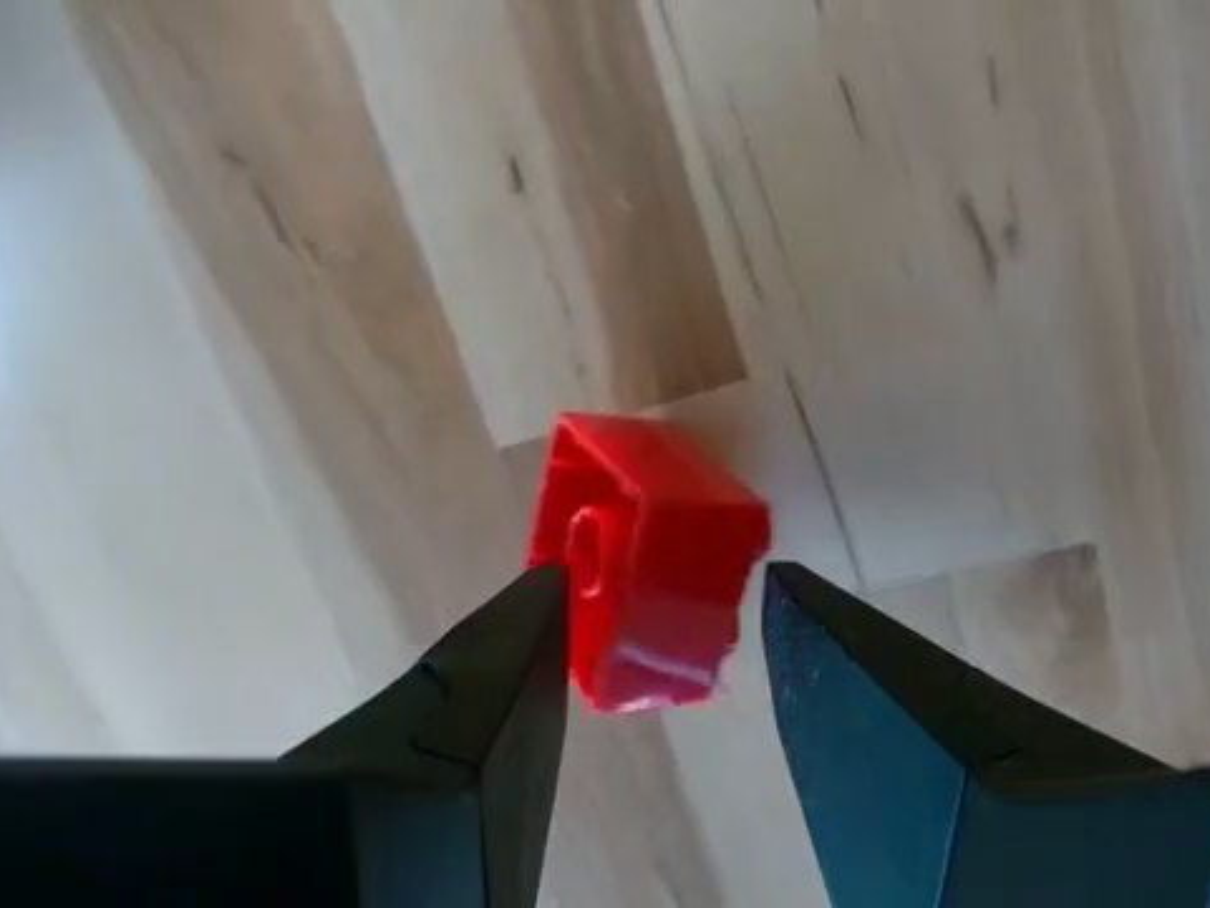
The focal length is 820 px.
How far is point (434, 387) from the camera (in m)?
0.139
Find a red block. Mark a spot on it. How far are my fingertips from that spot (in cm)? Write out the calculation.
Where the fingertips would meet: at (681, 604), depth ≈ 11.0 cm
Red block: at (654, 520), depth ≈ 10.4 cm
Ahead = object depth - fingertip depth = 10.4 - 11.0 = -0.6 cm
Right of the fingertips ≈ -0.4 cm
Down from the fingertips ≈ -1.2 cm
Total distance = √(ahead² + right² + down²) = √((-0.6)² + (-0.4)² + (-1.2)²) = 1.4 cm
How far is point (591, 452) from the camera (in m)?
0.117
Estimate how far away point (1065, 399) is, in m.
0.121
